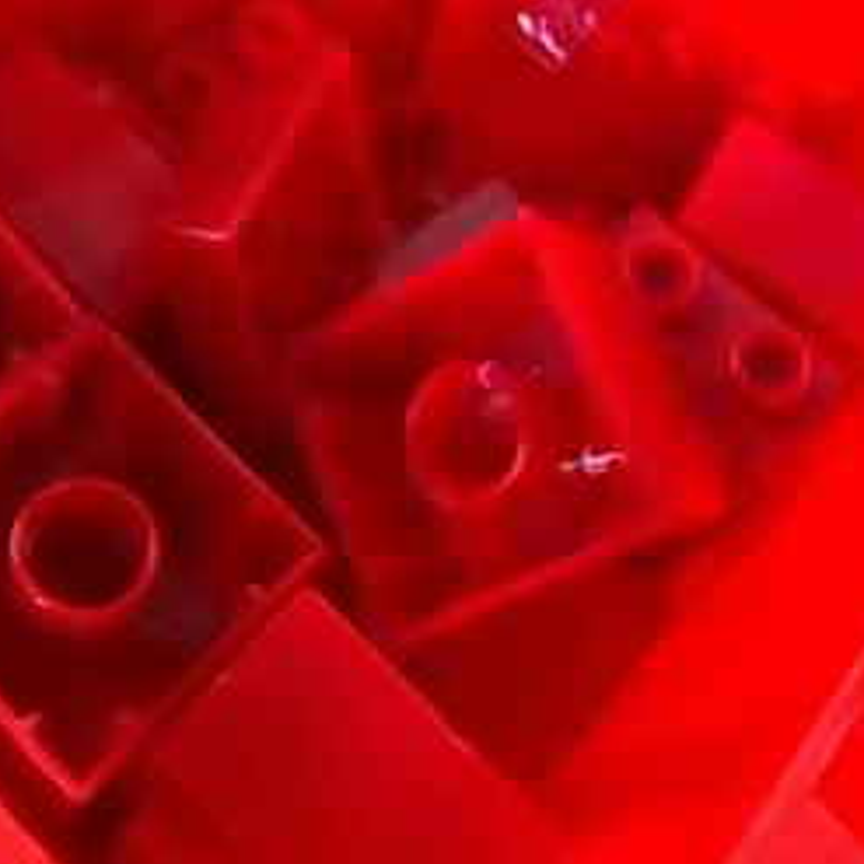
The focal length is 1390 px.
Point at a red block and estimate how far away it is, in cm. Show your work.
Pixel: (501, 435)
Edges: (324, 489), (658, 354)
Apparent size = √((658 − 324)² + (489 − 354)²) = 360 px
Actual size ≈ 3.8 cm
Distance from the camera = focal length × actual size / apparent size = 1390 × 3.8 / 360 = 14.7 cm
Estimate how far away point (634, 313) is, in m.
0.151
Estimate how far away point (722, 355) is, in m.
0.156
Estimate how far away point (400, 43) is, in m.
0.180
